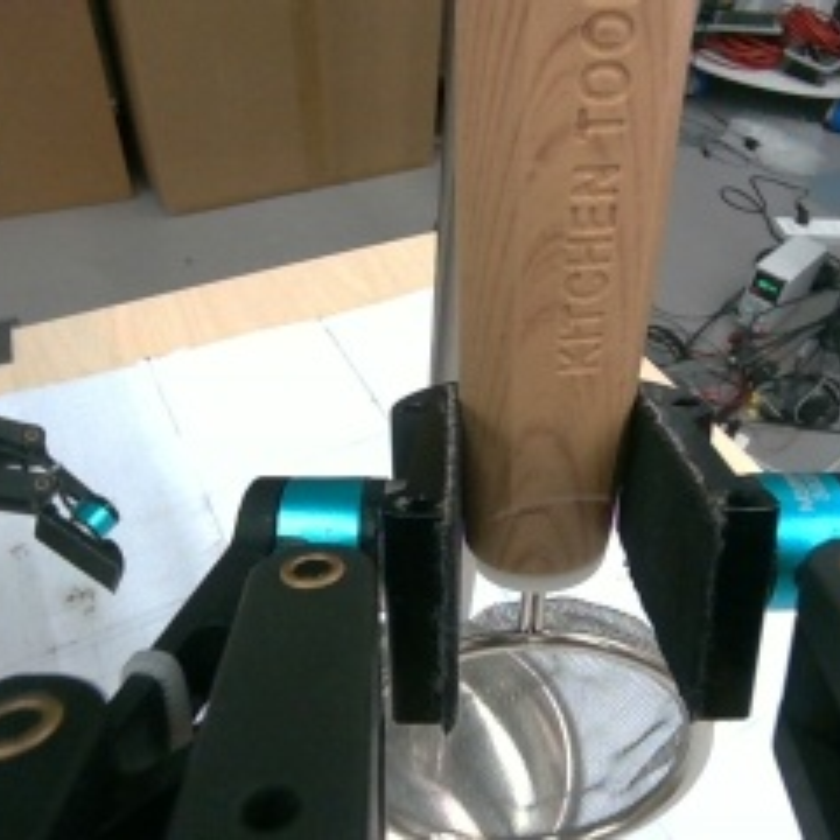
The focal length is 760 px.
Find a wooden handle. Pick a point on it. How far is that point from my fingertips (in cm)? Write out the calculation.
Where the fingertips would meet: at (524, 477), depth ≈ 11.2 cm
Wooden handle: at (572, 64), depth ≈ 7.7 cm
Forward = object depth - fingertip depth = 7.7 - 11.2 = -3.5 cm
Right of the fingertips ≈ 0.2 cm
Down from the fingertips ≈ -4.5 cm
Total distance = √(forward² + right² + down²) = √((-3.5)² + 0.2² + (-4.5)²) = 5.7 cm
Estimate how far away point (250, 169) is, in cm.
192.4
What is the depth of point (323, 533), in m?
0.082
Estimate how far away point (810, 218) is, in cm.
213.8
